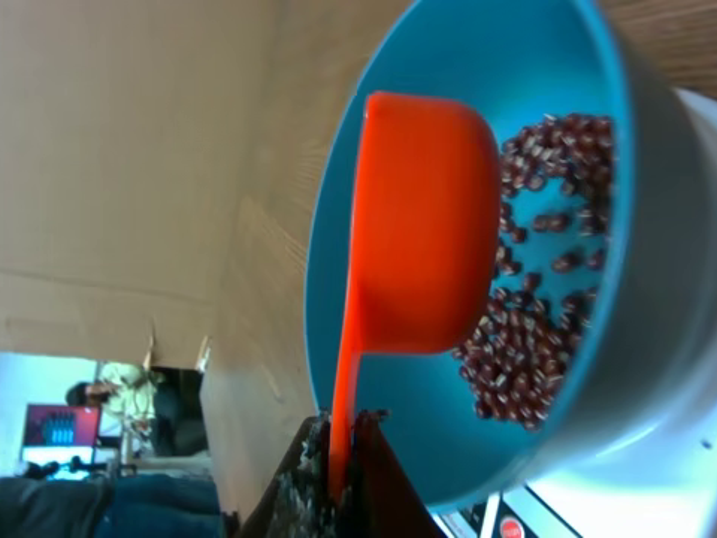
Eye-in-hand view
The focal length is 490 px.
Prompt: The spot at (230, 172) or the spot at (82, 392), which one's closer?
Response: The spot at (230, 172)

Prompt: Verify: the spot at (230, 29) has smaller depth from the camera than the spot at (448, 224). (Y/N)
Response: N

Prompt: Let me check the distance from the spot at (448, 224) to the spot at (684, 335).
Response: 6.9 cm

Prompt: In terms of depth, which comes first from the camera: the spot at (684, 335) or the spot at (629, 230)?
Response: The spot at (629, 230)

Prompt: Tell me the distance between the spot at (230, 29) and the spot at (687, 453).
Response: 86.9 cm

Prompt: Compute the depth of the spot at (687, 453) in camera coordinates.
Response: 14.6 cm

